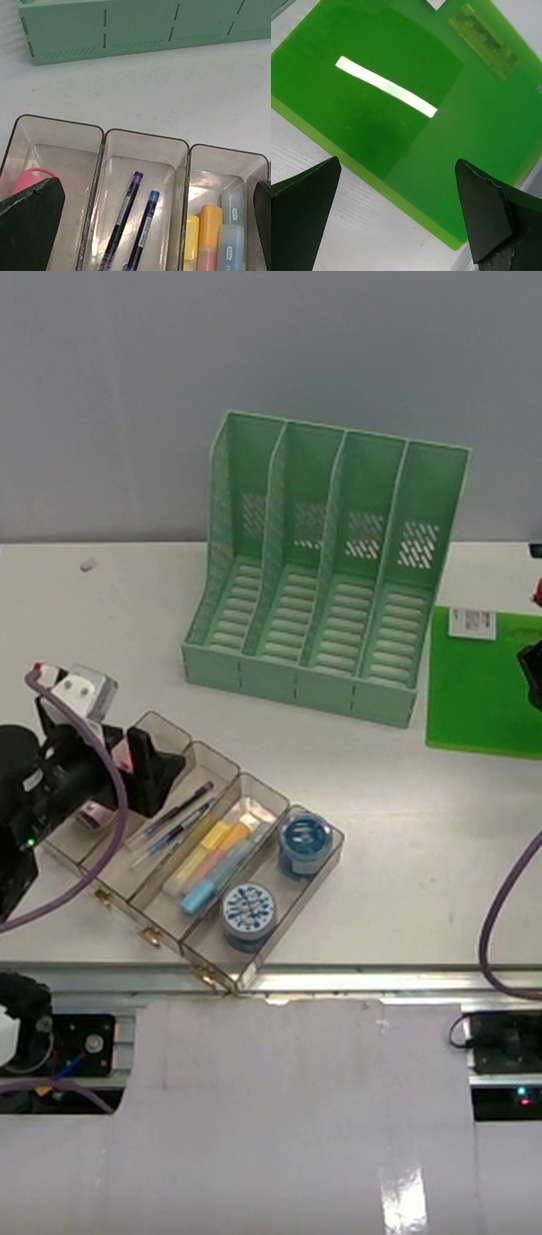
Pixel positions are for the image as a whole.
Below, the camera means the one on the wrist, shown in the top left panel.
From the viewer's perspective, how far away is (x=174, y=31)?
0.418 m

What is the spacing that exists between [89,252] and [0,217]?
0.243m

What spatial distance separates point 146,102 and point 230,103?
0.338 ft

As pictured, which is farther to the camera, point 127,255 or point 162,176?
point 162,176

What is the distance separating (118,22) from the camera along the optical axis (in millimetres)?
384

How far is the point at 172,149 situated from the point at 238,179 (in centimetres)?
9.0

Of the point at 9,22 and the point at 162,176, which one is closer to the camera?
the point at 162,176

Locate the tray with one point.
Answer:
[104,135]

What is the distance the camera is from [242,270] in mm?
307

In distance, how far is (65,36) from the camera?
1.264 ft

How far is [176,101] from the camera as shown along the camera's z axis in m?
0.415

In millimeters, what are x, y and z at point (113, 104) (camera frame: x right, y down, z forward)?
(-24, -34, 405)

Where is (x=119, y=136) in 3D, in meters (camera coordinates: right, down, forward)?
(-0.014, 0.001, 0.334)

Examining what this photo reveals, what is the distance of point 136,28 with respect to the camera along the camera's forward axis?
39.9 centimetres

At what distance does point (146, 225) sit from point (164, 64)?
0.203 m

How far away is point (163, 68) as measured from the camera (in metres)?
0.434

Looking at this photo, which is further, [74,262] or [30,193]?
[74,262]

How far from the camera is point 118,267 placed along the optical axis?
0.328 metres
